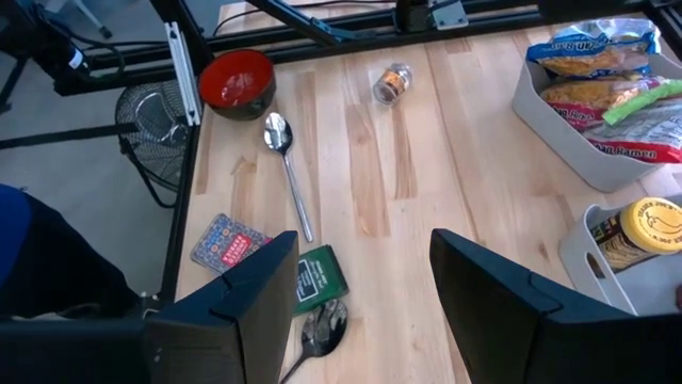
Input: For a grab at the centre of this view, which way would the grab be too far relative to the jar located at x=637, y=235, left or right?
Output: left
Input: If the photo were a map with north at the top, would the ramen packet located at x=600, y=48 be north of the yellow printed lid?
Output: yes
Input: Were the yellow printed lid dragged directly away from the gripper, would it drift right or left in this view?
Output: right
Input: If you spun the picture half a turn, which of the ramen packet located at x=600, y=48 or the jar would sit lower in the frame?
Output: the ramen packet
